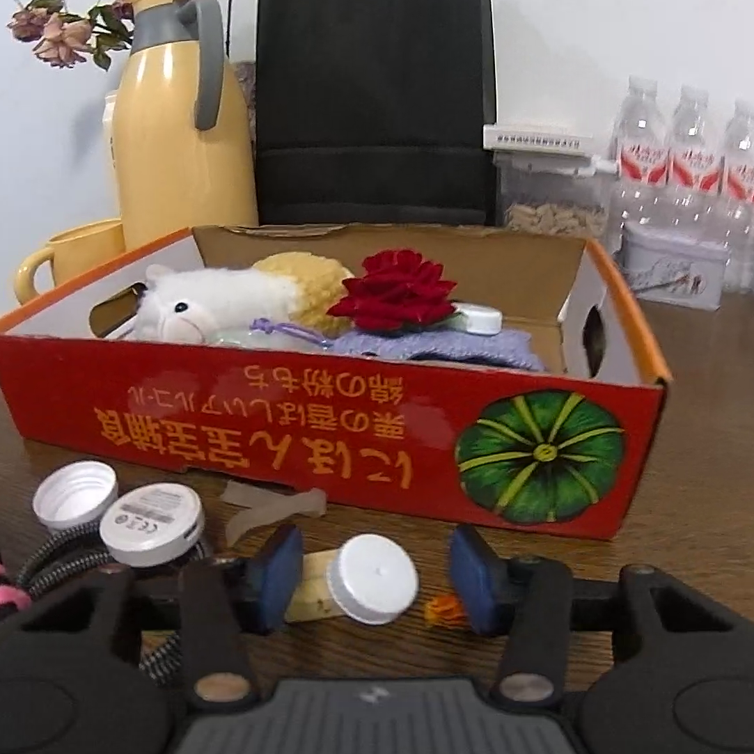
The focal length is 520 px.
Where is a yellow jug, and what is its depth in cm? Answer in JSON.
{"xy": [180, 116], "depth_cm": 37.7}
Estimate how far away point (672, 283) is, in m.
0.424
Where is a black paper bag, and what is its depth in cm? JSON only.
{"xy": [374, 69], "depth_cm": 43.7}
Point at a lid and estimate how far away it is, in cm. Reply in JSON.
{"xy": [370, 578], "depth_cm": 15.9}
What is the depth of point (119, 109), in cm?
38.4
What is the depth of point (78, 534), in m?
0.179
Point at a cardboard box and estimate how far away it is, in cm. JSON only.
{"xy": [548, 452], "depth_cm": 17.0}
